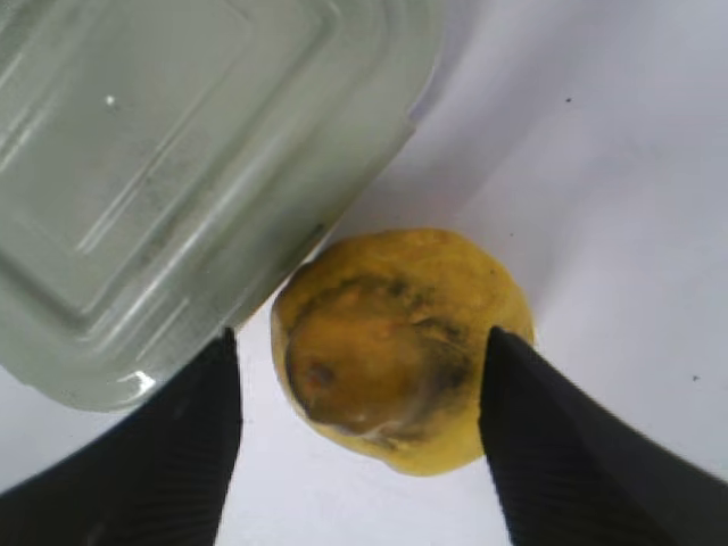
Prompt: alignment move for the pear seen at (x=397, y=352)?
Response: Right 0.008 metres; up 0.003 metres.

